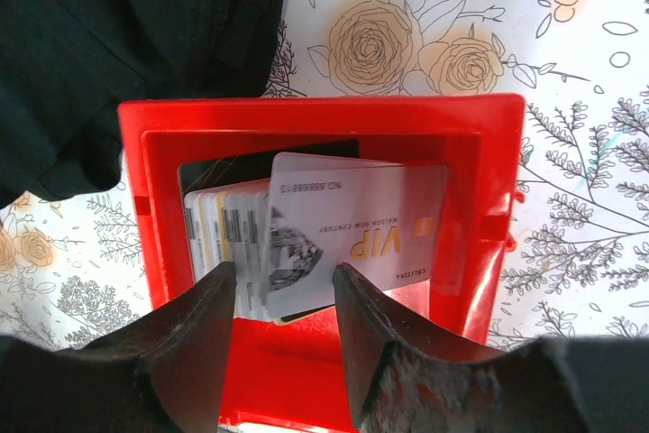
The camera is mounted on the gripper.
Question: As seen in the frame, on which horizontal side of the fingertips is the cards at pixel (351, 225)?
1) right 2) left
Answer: 1) right

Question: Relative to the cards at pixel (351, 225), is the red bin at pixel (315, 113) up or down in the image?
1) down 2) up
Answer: 2) up

